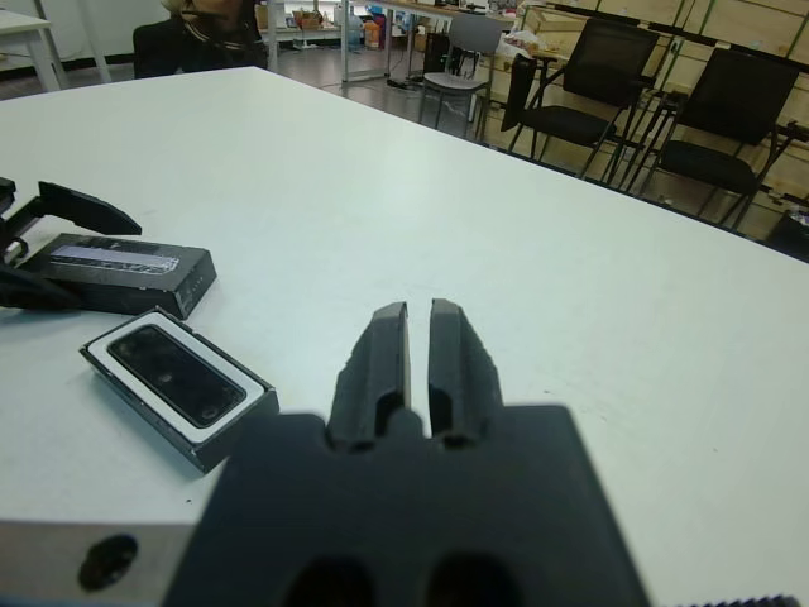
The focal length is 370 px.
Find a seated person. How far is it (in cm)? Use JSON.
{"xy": [204, 32], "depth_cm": 176.7}
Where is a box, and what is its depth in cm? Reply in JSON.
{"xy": [177, 380], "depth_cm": 20.5}
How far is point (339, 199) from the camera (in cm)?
43.0
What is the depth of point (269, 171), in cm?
46.3
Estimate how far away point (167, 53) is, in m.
1.800
